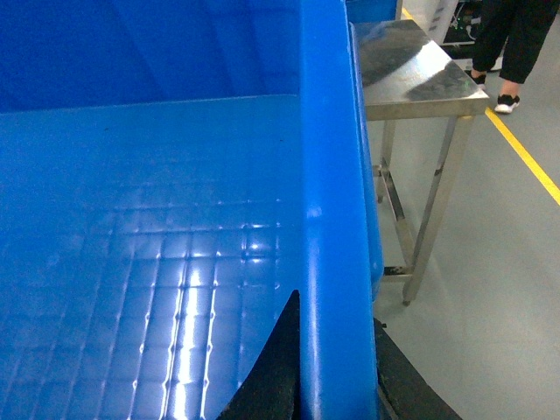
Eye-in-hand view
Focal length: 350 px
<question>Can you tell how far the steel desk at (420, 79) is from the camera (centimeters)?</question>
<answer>78.7 cm</answer>
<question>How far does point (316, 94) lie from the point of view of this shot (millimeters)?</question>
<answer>100 mm</answer>
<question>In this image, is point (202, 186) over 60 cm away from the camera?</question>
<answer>no</answer>
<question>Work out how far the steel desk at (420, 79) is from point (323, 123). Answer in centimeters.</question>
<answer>80.3 cm</answer>
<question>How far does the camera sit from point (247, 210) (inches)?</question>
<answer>10.6 in</answer>
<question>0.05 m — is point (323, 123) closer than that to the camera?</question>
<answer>no</answer>
